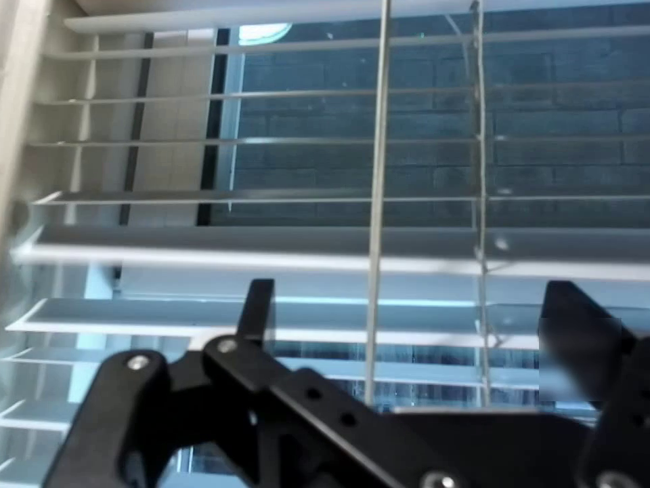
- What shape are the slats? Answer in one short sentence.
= The slats are long, thin and flat.
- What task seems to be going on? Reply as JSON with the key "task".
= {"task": "possibly reaching toward or adjusting the window blinds"}
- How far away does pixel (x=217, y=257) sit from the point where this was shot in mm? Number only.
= 226
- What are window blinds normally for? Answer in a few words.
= Controlling light and privacy
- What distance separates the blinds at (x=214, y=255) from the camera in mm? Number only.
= 227
